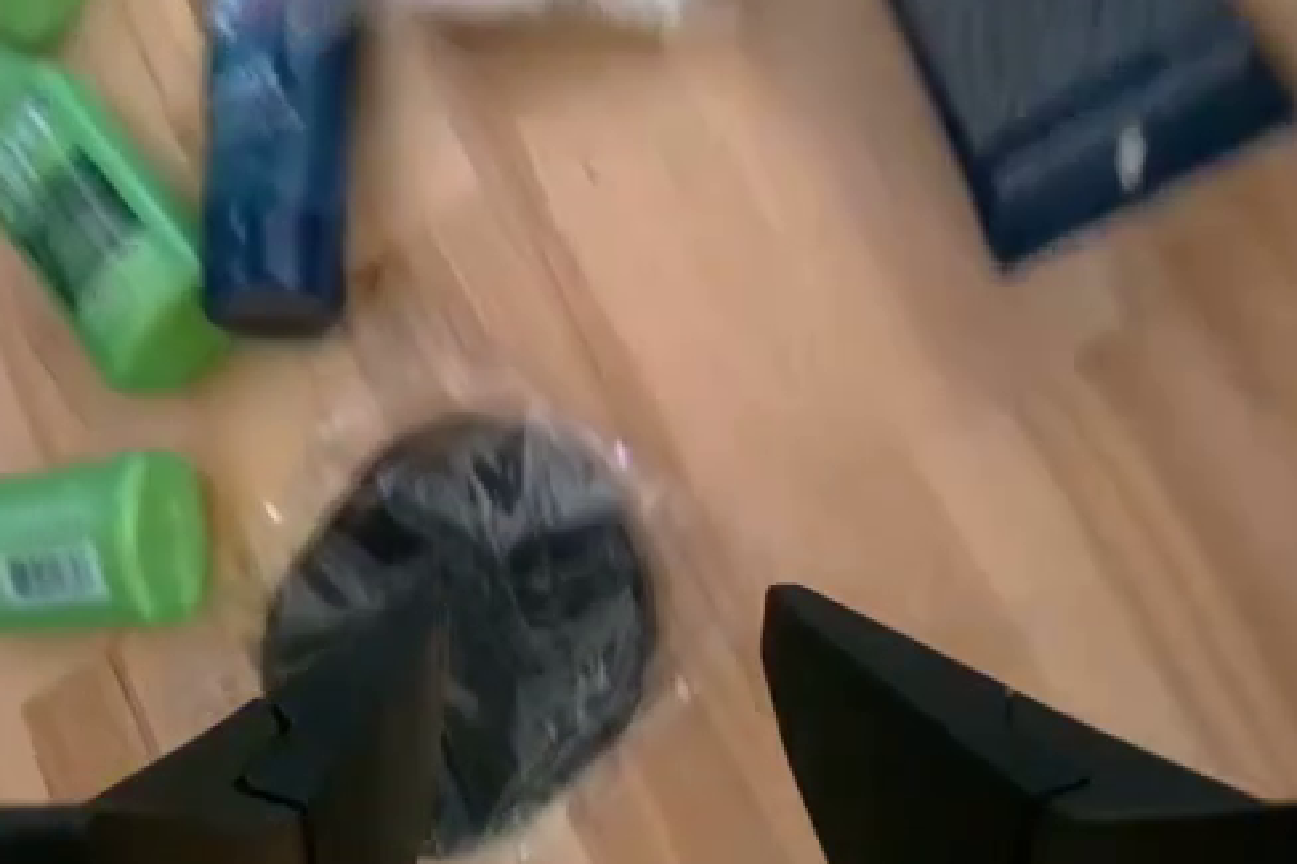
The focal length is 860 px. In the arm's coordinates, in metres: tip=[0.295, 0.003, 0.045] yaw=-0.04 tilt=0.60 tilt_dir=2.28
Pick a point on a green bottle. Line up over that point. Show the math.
Green bottle: pixel (57, 548)
Where the gripper would land: (714, 587)
Error right in the picture ≈ -0.136 m
Error up in the picture ≈ 0.006 m
Picture right, in the arm's axes = (cos(yaw), sin(yaw)) = (cos(-0.04), sin(-0.04)) = (0.999, -0.040)
Picture up, in the arm's axes = (-sin(yaw), cos(yaw)) = (0.040, 0.999)
Move = error right × picture right + error up × picture up = -0.136 × (0.999, -0.040) + 0.006 × (0.040, 0.999) = (-0.136, 0.011) m
Target = tip + move = (0.295, 0.003) + (-0.136, 0.011) = (0.159, 0.014) m
Length of the move = √((-0.136)² + 0.011²) = 0.136 m
Lined up already (within 0.02 m)? 0.136 ≥ 0.02, so no
